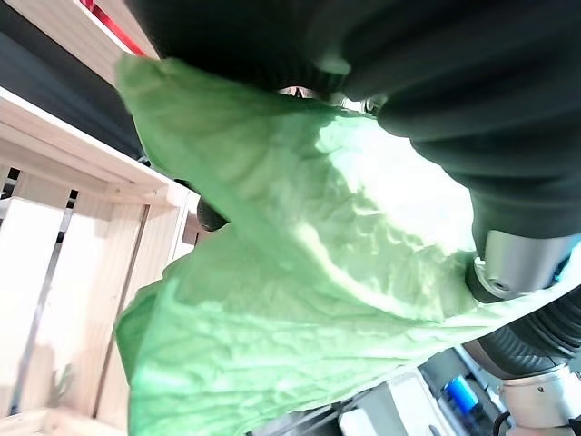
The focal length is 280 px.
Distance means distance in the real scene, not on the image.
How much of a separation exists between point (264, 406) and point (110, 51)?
1.179 feet

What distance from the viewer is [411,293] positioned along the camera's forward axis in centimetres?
9.8

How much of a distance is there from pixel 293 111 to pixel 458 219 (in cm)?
7.6

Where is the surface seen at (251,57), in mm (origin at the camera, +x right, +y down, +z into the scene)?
(-11, -43, 69)

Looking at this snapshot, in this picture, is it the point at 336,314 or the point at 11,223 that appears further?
the point at 11,223

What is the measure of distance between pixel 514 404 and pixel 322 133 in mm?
245

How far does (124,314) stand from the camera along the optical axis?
108mm

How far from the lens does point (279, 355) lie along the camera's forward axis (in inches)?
3.98

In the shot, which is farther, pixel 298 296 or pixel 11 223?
pixel 11 223

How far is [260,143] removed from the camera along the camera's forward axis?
8.2 cm

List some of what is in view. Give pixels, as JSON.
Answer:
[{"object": "crinkled green leaves", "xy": [299, 300]}]

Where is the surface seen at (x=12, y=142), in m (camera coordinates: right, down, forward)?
(-0.353, -0.115, 0.347)

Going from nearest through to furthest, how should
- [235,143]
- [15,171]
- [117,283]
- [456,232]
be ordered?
[235,143]
[456,232]
[15,171]
[117,283]

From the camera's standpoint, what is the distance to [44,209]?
400mm

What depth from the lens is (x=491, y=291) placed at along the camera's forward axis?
95mm

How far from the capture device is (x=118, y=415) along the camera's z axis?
0.392 metres

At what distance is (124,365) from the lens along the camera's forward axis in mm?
102
